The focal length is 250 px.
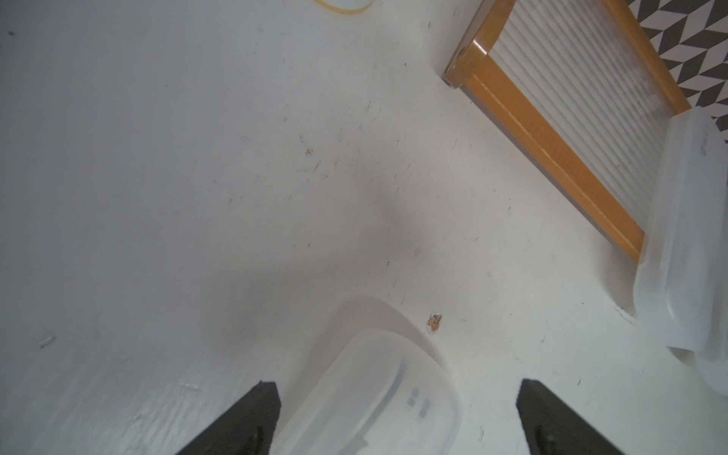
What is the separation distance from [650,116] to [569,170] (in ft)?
0.539

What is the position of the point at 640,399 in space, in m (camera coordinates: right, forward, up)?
(0.243, 0.238, -0.139)

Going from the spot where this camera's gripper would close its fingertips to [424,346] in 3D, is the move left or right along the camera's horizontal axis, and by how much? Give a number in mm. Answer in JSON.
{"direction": "right", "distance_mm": 25}

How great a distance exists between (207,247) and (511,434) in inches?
8.45

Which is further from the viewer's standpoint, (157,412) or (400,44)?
(400,44)

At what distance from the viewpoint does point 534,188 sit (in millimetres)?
200

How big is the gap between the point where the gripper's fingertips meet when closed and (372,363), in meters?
0.045

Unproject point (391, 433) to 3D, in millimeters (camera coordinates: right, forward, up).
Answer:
(5, 139, -98)

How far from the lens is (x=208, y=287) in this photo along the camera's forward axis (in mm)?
112

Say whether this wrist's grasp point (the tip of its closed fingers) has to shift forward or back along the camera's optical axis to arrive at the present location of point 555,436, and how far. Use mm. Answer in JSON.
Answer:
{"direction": "back", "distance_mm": 29}

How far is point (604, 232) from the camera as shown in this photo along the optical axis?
0.230 meters

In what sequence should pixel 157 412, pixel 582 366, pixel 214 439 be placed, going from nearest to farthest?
pixel 214 439
pixel 157 412
pixel 582 366

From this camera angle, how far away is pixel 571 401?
201mm

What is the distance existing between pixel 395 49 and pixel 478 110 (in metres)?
0.070

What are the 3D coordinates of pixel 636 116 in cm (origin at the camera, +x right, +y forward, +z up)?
(24.3, 24.4, 11.3)

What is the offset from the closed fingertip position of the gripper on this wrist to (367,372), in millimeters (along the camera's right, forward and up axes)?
(-8, 41, -15)

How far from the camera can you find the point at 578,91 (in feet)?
0.703

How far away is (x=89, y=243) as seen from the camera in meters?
0.099

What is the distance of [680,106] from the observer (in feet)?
0.858

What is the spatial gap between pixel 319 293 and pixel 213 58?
11.8 cm

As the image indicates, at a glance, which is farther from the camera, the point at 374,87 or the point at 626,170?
the point at 626,170

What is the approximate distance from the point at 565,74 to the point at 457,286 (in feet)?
0.627

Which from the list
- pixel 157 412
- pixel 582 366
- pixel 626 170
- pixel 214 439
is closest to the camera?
pixel 214 439

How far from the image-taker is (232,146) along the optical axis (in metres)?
0.122

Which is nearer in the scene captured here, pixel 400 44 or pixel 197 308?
pixel 197 308

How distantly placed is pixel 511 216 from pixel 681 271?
0.149m

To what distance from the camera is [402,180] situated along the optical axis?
157 millimetres
